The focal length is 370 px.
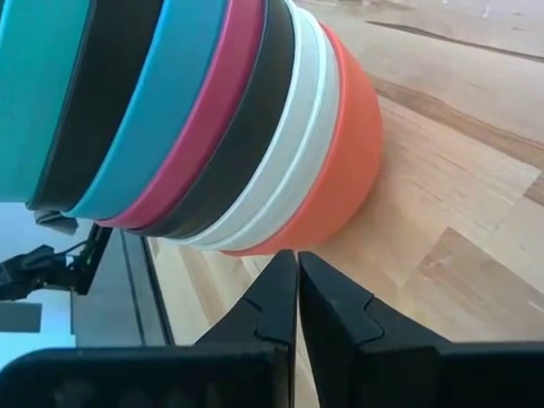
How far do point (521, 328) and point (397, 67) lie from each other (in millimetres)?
169

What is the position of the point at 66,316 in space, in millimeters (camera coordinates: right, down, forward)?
(-2146, 1175, 3824)

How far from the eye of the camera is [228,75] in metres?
0.125

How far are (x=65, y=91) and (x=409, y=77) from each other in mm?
198

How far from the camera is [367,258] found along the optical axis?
0.227 metres

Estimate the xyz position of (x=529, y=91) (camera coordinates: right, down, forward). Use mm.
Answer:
(123, -54, 175)

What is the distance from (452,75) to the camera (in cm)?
20.9

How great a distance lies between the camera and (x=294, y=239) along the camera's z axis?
0.185m

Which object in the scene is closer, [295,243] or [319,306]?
[319,306]

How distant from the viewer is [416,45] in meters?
0.235

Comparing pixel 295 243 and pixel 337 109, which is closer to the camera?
pixel 337 109

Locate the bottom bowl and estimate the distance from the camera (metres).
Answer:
(332, 147), 0.159 metres

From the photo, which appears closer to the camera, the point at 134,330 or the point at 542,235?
the point at 542,235

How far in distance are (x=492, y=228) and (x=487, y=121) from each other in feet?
0.181

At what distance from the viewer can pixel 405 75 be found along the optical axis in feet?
0.777

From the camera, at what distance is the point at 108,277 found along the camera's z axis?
3.411 metres

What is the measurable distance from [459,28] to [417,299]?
15.6 centimetres

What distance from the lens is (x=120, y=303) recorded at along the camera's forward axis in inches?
118.86
